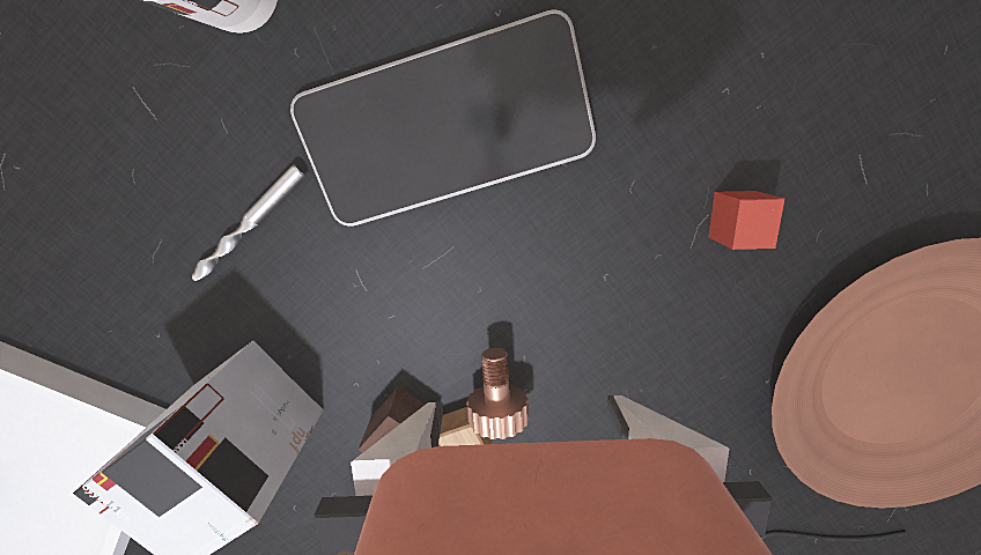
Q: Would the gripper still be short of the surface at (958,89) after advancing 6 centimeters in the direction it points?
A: yes
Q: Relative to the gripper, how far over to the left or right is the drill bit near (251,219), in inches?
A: 6 inches to the left or so.
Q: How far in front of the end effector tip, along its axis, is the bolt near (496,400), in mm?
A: Approx. 109 millimeters.
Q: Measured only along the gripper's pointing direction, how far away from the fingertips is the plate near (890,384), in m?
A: The plate near (890,384): 0.13 meters.
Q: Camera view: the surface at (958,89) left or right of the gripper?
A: Pretty sure it's right.
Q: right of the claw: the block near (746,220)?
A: yes
